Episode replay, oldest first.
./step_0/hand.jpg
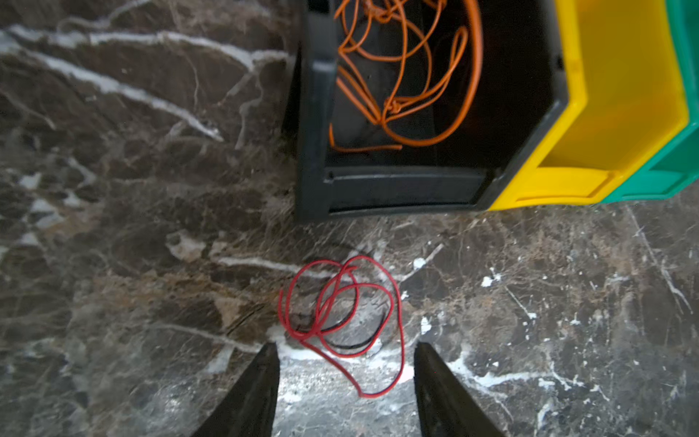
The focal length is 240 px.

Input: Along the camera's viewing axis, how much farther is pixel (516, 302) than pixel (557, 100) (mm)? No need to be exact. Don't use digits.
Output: Ninety-one millimetres
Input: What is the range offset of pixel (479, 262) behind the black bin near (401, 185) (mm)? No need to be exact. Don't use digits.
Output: Sixty-six millimetres
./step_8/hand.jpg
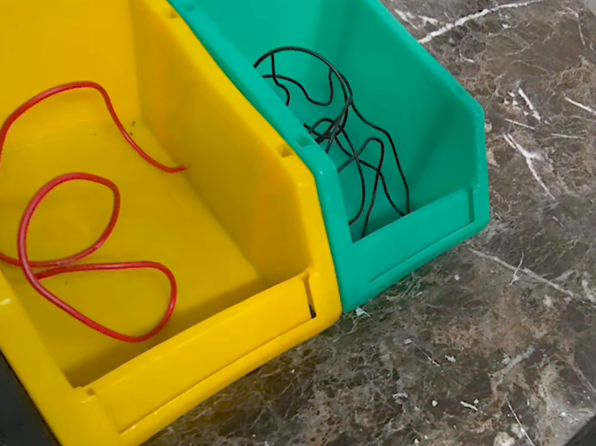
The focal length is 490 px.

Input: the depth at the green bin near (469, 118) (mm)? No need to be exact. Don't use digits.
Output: Two hundred seventy-four millimetres
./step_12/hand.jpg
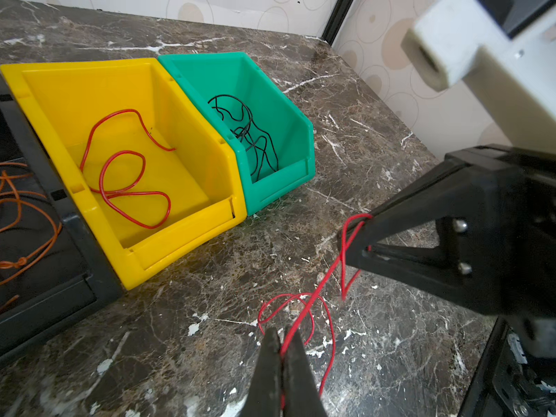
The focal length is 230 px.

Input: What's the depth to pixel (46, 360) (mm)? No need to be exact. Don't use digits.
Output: One hundred sixty-five millimetres
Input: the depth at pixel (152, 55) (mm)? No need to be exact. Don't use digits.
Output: Three hundred seventy-three millimetres
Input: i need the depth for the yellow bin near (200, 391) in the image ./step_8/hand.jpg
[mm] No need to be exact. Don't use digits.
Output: Two hundred three millimetres
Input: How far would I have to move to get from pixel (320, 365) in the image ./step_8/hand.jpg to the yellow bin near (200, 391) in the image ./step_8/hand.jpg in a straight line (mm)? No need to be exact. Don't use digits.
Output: Seventy millimetres
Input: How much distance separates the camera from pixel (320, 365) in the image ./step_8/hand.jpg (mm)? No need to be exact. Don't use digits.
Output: Two hundred fifty-two millimetres
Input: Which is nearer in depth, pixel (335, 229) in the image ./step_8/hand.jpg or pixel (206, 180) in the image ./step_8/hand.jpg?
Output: Pixel (335, 229) in the image ./step_8/hand.jpg
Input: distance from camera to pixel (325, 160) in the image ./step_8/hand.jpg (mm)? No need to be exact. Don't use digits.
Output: Two hundred twenty-two millimetres
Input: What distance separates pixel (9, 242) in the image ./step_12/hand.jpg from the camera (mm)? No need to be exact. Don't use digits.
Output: One hundred eighty-nine millimetres
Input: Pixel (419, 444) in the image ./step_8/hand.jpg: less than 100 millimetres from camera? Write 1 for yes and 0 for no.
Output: 0
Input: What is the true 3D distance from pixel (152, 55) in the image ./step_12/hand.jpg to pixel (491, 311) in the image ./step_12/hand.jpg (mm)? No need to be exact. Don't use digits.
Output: Four hundred eighty-five millimetres
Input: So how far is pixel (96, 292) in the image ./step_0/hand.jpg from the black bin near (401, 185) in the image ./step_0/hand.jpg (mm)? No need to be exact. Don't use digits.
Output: One hundred forty-seven millimetres
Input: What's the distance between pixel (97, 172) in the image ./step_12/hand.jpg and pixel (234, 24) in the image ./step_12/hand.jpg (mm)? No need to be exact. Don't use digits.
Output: Four hundred ninety-nine millimetres
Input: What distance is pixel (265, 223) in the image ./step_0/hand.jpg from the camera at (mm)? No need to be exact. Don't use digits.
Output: One hundred thirty-six millimetres
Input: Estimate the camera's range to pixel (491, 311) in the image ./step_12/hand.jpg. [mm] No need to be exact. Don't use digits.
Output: One hundred eleven millimetres
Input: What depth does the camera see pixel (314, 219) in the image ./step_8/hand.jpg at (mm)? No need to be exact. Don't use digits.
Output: Two hundred twenty-one millimetres
